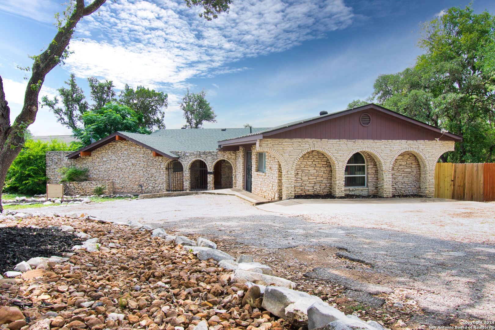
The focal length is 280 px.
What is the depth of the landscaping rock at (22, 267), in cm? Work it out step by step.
Edges: (13, 268), (31, 268)
True span: about 19.0 cm
Span in the image = 31 - 13 = 18 px
Depth = focal length * true span / span in the image = 280 * 19.0 / 18 = 295.6 cm
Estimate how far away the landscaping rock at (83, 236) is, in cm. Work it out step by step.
Edges: (77, 233), (90, 238)
True span: about 22.1 cm
Span in the image = sqrt((90 - 77)^2 + (238 - 233)^2) = 14 px
Depth = focal length * true span / span in the image = 280 * 22.1 / 14 = 442.0 cm
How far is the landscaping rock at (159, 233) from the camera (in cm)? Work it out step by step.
Edges: (151, 232), (167, 235)
True span: about 29.9 cm
Span in the image = sqrt((167 - 151)^2 + (235 - 232)^2) = 16 px
Depth = focal length * true span / span in the image = 280 * 29.9 / 16 = 523.2 cm
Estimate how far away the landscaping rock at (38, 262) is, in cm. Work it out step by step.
Edges: (26, 261), (48, 261)
True span: about 24.9 cm
Span in the image = 48 - 26 = 22 px
Depth = focal length * true span / span in the image = 280 * 24.9 / 22 = 316.9 cm
